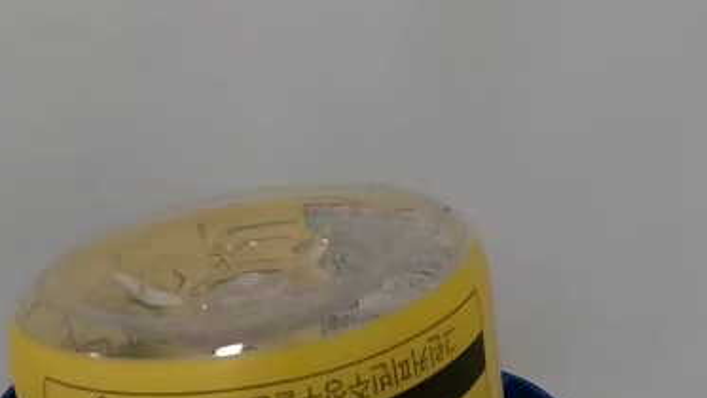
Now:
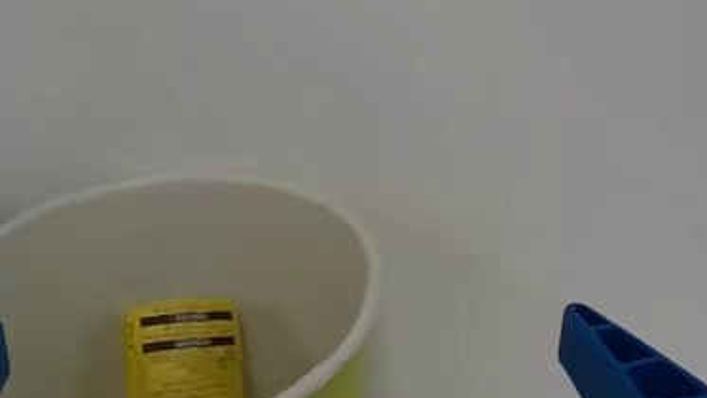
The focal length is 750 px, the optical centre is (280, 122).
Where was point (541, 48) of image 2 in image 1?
out of view
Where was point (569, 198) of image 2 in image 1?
out of view
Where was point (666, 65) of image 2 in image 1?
out of view
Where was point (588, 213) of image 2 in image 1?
out of view
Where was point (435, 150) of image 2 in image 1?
out of view
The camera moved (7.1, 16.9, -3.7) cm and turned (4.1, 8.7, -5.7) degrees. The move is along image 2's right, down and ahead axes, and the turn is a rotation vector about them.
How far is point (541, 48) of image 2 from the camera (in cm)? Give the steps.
In image 1: out of view, so can't triangulate
Depth by eye ~ 38.6 cm
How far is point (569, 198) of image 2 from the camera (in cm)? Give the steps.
In image 1: out of view, so can't triangulate
Depth by eye ~ 41.5 cm
